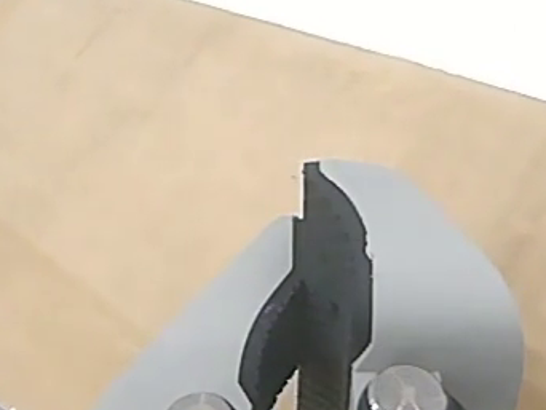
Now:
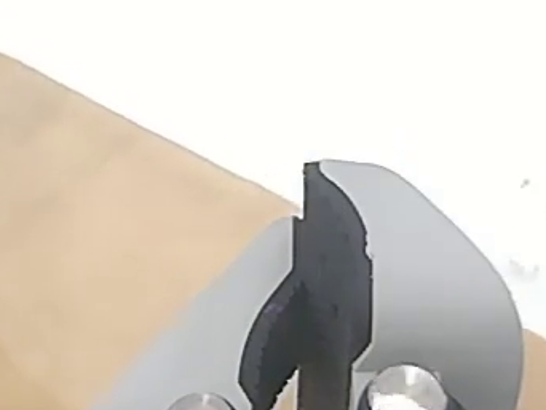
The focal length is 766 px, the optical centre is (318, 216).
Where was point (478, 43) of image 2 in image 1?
out of view
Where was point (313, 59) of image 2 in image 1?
out of view
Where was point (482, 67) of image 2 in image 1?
out of view
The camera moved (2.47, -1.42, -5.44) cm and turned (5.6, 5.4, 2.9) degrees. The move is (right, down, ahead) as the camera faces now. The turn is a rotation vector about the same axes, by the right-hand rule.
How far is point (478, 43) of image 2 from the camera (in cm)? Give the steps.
Match in image 1: out of view, so can't triangulate
Estimated depth ≈ 42.3 cm
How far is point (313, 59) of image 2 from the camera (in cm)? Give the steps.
Match in image 1: out of view, so can't triangulate
Estimated depth ≈ 47.6 cm
